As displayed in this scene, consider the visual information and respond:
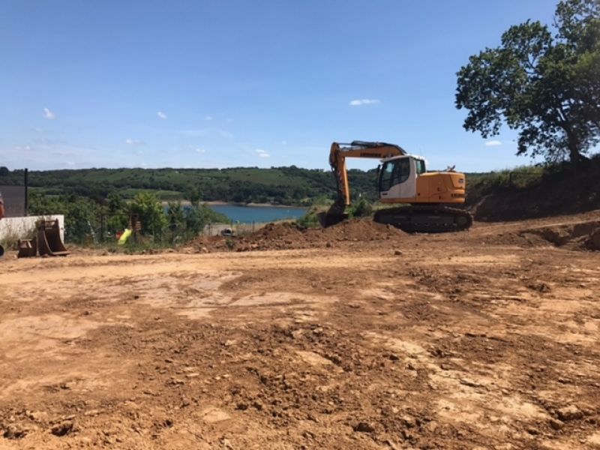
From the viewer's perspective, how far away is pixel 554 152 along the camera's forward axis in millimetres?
29250

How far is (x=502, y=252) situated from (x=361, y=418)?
10.6m

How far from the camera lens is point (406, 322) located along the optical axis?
21.8ft

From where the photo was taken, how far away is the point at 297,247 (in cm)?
1496

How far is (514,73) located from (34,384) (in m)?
30.0

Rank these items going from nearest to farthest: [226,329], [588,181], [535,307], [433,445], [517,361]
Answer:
1. [433,445]
2. [517,361]
3. [226,329]
4. [535,307]
5. [588,181]

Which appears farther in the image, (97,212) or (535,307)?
(97,212)

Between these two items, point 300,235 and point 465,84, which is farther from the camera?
point 465,84

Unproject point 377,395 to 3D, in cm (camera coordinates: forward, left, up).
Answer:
(430, -70, -153)

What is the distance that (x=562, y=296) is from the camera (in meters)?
8.21

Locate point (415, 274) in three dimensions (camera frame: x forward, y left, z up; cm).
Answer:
(998, -240, -102)

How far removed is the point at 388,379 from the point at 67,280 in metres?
7.26

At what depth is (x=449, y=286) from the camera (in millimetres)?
8906

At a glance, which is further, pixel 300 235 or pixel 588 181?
pixel 588 181

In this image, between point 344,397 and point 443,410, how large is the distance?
85 centimetres

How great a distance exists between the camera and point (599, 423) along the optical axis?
152 inches

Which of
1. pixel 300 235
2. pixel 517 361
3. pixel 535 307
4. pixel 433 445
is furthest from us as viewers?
pixel 300 235

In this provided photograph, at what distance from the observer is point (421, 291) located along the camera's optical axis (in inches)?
338

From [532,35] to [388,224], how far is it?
713 inches

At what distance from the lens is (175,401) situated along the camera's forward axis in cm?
423

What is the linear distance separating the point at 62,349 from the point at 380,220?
52.7ft

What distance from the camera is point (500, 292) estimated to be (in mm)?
8469

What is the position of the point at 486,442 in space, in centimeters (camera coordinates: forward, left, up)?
(356, -138, -162)
